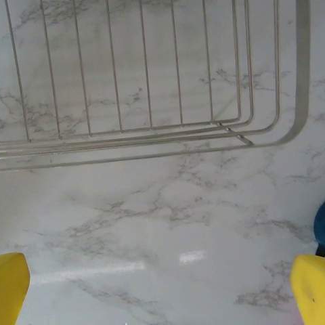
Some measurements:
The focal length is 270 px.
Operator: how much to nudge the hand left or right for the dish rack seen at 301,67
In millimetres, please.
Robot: Roughly 96 mm to the right.
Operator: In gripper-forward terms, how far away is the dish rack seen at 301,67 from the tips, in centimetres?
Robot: The dish rack seen at 301,67 is 12.2 cm ahead.
